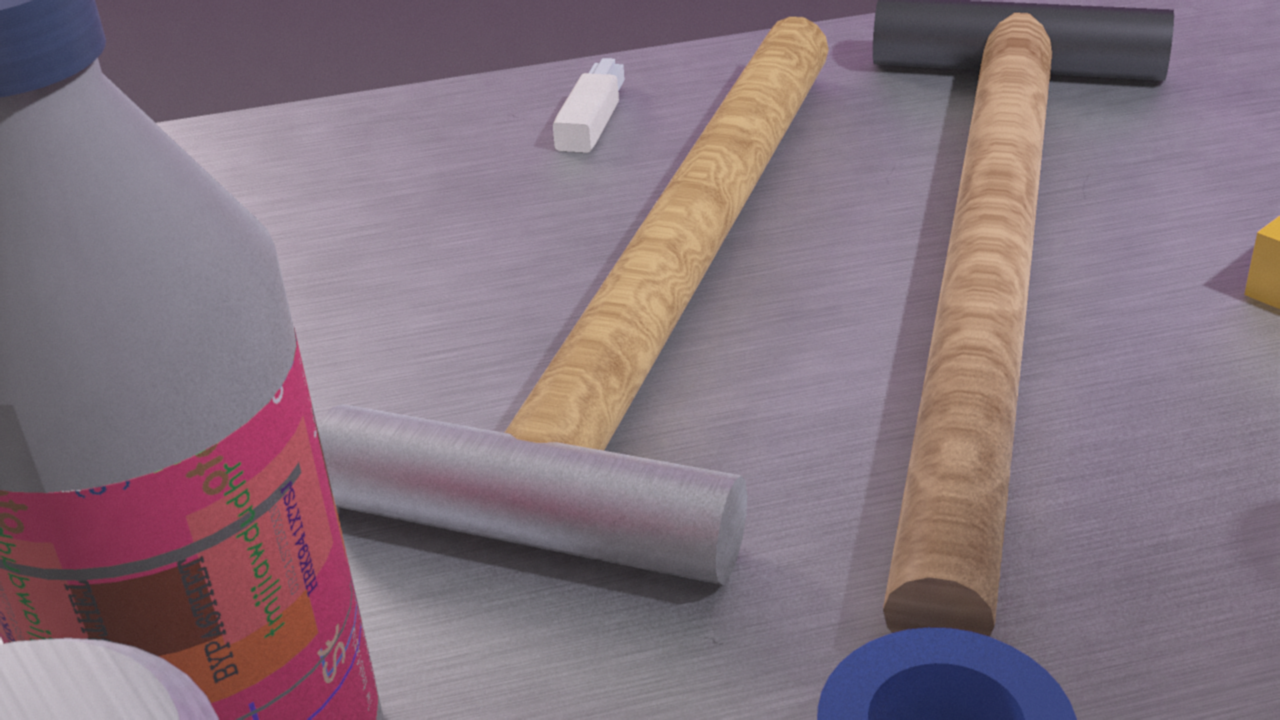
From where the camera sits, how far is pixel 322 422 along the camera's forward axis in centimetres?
39.6

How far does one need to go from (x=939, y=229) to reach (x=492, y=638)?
222 millimetres

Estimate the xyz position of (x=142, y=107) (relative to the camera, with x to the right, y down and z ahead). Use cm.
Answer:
(-85.1, -43.2, 261.9)

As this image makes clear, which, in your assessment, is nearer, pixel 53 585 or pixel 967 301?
pixel 53 585

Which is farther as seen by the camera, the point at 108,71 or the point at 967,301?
the point at 108,71

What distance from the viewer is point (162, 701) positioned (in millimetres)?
176

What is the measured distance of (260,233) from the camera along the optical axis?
10.57 inches

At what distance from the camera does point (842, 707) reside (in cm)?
31.8

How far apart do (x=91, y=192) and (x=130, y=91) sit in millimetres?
2604

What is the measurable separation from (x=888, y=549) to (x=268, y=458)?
0.175m

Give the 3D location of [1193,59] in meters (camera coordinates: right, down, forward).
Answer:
(0.216, -0.117, 0.597)

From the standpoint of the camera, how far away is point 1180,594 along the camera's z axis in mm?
365

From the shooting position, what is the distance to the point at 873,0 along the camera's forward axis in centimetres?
280.8

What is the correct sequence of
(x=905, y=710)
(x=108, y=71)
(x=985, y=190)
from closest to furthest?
(x=905, y=710) → (x=985, y=190) → (x=108, y=71)

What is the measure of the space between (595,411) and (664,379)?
4.9cm

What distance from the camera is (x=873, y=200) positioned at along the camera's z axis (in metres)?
0.523

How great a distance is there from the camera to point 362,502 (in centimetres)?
39.3
